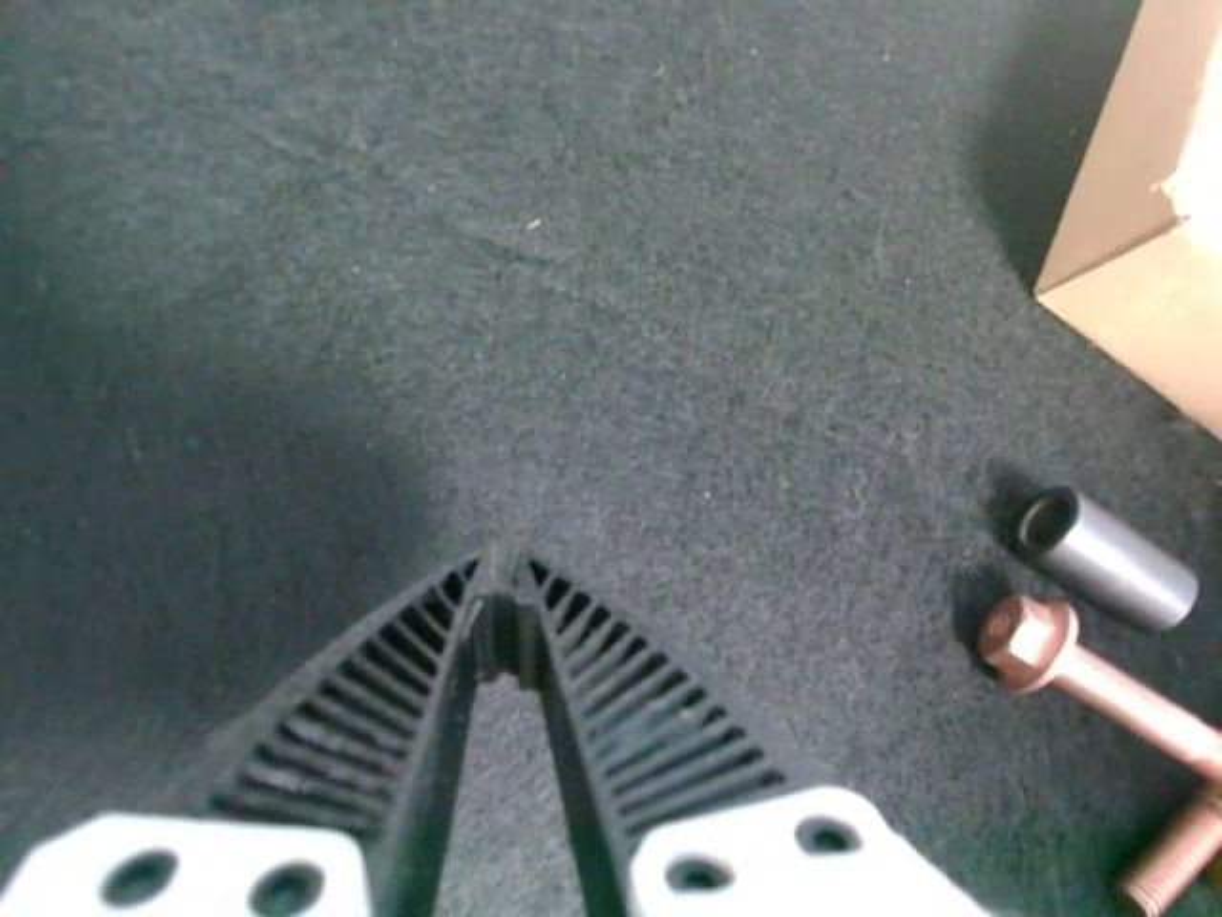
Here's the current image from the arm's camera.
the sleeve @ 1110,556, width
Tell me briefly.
Close to 1.6 centimeters.
